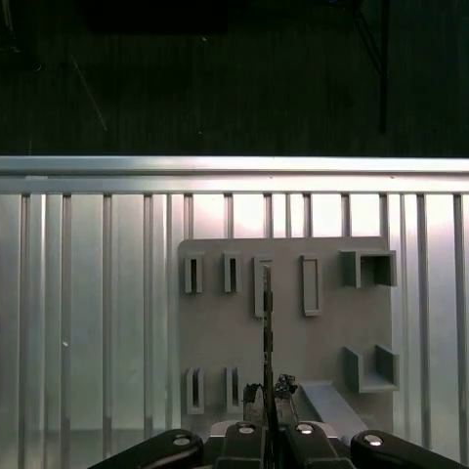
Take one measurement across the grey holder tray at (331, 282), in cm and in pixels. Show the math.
Physical size: about 20.6 cm
Opposite edges: (181, 338), (390, 334)
Apparent size = sqrt((390 - 181)^2 + (338 - 334)^2) = 209 px
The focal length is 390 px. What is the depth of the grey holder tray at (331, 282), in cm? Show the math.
Distance = focal length * physical size / apparent size = 390 * 20.6 / 209 = 38.4 cm
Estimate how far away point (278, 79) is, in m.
1.204
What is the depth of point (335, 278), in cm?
38.2
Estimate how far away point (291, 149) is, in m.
1.194
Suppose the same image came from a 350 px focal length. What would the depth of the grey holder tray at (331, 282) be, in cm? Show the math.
Distance = focal length * physical size / apparent size = 350 * 20.6 / 209 = 34.5 cm
